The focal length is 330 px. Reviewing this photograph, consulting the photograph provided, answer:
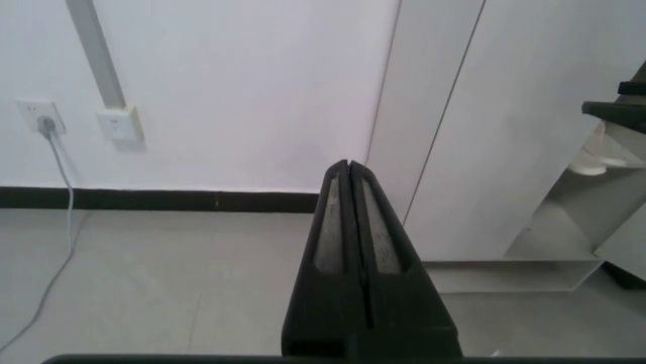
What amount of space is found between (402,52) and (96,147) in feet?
2.40

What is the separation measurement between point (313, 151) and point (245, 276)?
0.36 m

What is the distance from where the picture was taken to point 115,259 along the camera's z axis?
31.35 inches

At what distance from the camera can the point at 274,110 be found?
76.2 centimetres

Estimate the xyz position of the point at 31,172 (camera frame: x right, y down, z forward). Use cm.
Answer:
(-71.3, -3.3, 80.0)

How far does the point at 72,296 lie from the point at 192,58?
59.7 cm

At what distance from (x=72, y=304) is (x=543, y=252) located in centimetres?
111.3

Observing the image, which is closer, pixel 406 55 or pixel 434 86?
pixel 434 86

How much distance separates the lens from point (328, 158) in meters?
0.86

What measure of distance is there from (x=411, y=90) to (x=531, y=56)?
0.19 metres

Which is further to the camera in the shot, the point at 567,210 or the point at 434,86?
the point at 567,210

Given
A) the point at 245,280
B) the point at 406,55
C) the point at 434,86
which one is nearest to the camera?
the point at 434,86

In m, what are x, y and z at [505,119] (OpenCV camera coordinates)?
(0.291, -0.103, 0.500)

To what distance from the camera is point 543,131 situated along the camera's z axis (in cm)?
52.5

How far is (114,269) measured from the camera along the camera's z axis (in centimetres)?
77.9

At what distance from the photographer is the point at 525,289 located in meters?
0.87

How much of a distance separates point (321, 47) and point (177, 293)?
2.116 feet

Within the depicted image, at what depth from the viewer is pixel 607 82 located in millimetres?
475

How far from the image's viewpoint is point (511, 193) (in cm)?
61.7

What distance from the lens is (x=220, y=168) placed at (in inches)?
33.39

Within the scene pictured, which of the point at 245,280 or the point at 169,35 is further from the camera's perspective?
the point at 245,280

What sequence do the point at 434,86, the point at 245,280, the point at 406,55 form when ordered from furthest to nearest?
the point at 245,280, the point at 406,55, the point at 434,86

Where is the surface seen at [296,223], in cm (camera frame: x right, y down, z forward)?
(-6.4, 10.8, 92.5)
